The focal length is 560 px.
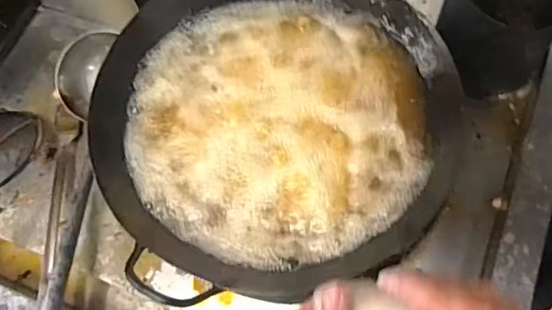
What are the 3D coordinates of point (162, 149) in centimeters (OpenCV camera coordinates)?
(-14.0, -0.7, 69.8)

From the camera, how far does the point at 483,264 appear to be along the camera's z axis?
2.355 ft

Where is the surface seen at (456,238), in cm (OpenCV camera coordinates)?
(23.6, 10.9, 72.0)

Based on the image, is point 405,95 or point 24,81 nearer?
point 405,95

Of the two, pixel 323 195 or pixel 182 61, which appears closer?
pixel 323 195

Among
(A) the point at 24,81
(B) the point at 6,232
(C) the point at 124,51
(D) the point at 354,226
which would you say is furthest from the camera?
(A) the point at 24,81

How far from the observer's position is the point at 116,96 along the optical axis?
0.702 metres

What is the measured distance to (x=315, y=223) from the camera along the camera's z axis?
0.644m

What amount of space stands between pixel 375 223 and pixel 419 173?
0.082 metres

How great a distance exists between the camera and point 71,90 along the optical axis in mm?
811

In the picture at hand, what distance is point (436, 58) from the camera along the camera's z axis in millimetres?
690

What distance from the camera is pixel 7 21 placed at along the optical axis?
0.904 meters

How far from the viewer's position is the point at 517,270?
668 millimetres

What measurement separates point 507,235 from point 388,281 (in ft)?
1.055

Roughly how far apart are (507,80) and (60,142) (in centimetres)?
63.2

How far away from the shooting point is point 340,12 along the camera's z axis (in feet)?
2.490

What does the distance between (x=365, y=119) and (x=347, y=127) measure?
2.6 cm

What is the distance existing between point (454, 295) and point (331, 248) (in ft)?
0.870

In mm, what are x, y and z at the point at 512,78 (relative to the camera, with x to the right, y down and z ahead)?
(316, -102, 729)

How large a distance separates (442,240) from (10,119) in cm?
64.7

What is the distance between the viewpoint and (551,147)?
71.3cm

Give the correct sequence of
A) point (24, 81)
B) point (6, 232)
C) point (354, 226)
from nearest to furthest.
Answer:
1. point (354, 226)
2. point (6, 232)
3. point (24, 81)

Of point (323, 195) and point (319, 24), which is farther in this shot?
point (319, 24)
